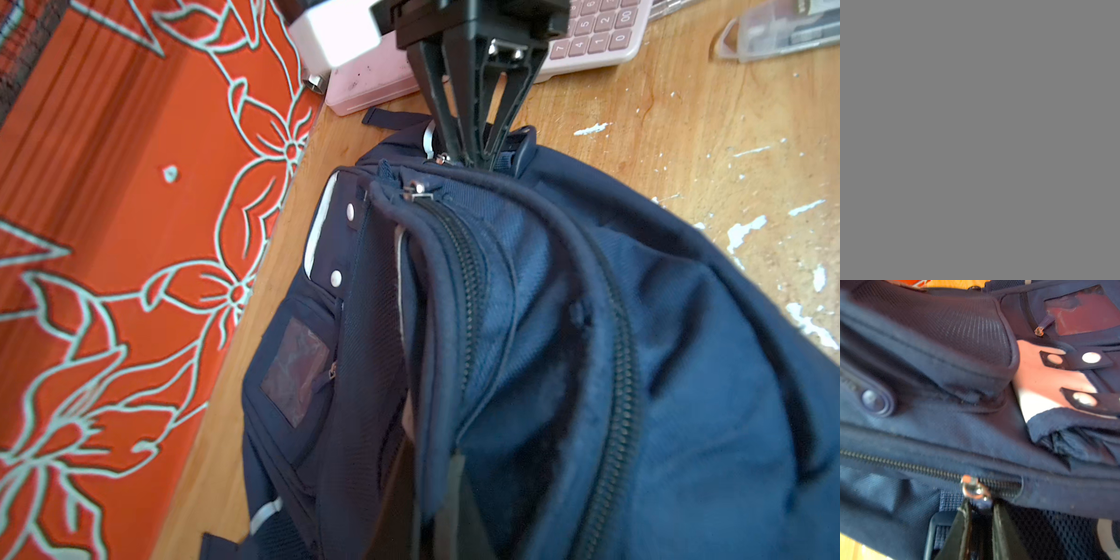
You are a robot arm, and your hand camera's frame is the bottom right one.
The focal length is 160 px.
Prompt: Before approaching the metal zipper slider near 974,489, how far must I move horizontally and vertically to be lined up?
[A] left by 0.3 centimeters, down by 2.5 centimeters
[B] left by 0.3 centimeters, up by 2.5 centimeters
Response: B

